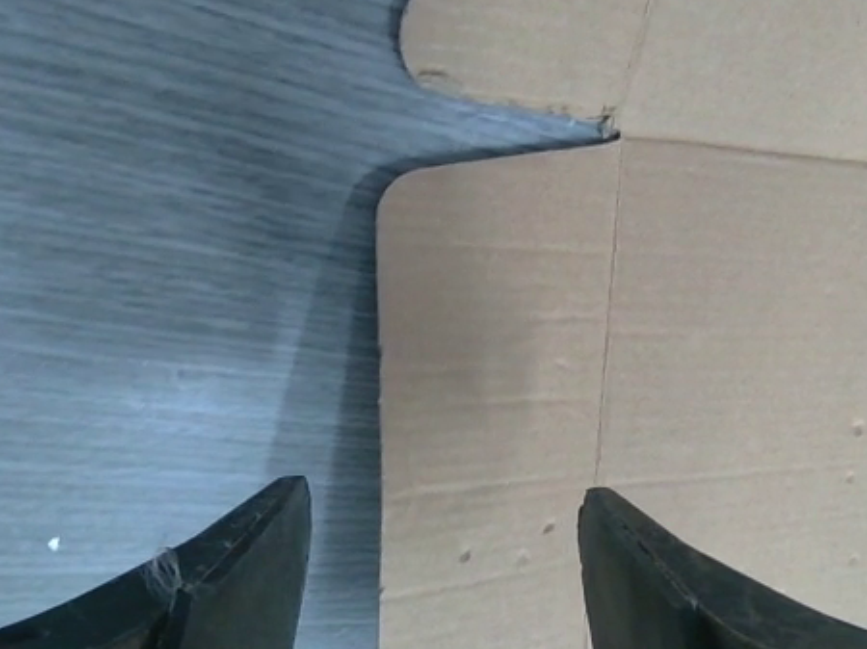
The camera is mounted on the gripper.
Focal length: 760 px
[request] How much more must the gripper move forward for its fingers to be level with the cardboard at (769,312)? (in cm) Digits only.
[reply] 6.8
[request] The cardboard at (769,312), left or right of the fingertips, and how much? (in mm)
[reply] 90 to the right
